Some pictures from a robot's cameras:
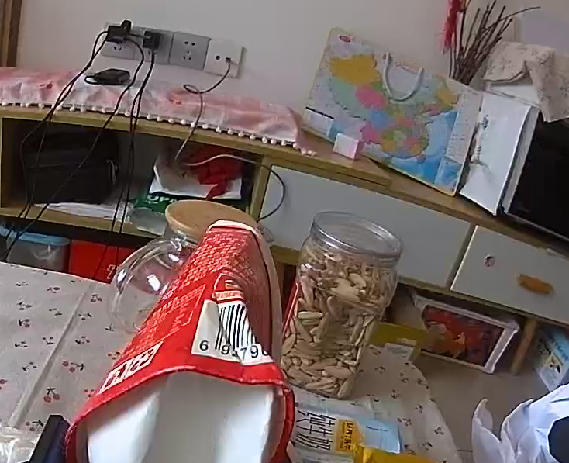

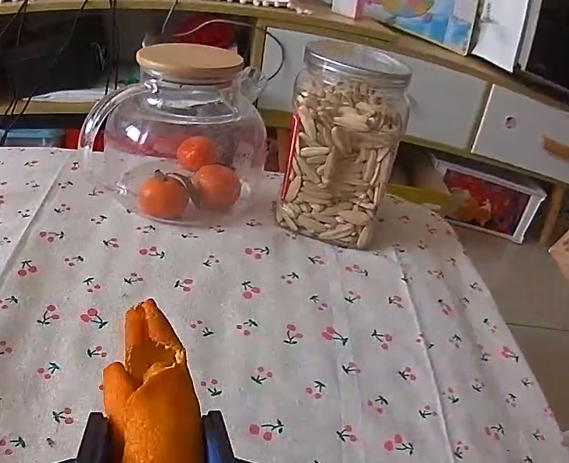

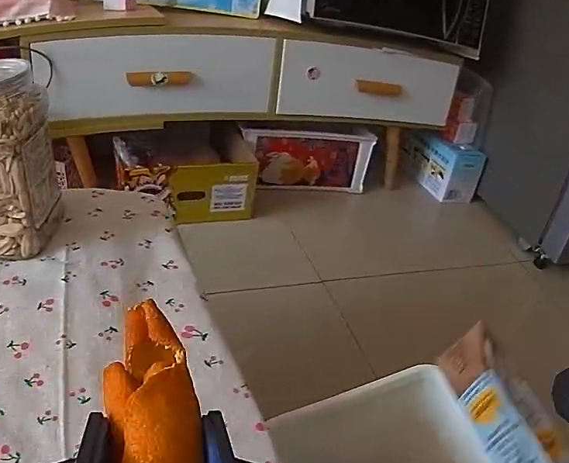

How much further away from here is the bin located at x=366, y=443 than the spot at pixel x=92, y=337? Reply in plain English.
Depth-wise, the bin located at x=366, y=443 exceeds the spot at pixel x=92, y=337 by 12.4 centimetres.
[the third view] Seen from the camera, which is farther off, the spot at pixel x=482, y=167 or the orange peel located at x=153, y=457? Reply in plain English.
Given the spot at pixel x=482, y=167 and the orange peel located at x=153, y=457, the farther one from the lens is the spot at pixel x=482, y=167.
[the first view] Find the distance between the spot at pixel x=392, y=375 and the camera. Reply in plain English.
The camera is separated from the spot at pixel x=392, y=375 by 49.0 centimetres.
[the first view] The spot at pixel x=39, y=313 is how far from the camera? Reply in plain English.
The depth of the spot at pixel x=39, y=313 is 40.3 centimetres.
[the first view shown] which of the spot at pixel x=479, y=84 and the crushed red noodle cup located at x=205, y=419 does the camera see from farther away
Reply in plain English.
For the spot at pixel x=479, y=84 versus the crushed red noodle cup located at x=205, y=419, the deeper object is the spot at pixel x=479, y=84.
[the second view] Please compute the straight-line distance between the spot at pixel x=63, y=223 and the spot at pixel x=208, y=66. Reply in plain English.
The spot at pixel x=63, y=223 and the spot at pixel x=208, y=66 are 16.5 centimetres apart.
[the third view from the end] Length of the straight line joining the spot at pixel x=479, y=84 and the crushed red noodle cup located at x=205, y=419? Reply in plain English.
Straight-line distance, the spot at pixel x=479, y=84 to the crushed red noodle cup located at x=205, y=419: 124.0 centimetres.
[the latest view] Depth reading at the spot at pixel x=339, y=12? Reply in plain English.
The spot at pixel x=339, y=12 lies at roughly 86.2 centimetres from the camera.
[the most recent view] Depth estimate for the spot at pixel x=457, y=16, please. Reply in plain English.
Seen from the camera, the spot at pixel x=457, y=16 lies at a depth of 94.8 centimetres.
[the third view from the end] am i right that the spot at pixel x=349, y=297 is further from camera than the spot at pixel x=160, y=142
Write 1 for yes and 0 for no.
0
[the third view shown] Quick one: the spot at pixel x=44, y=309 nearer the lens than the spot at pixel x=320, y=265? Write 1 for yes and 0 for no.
1
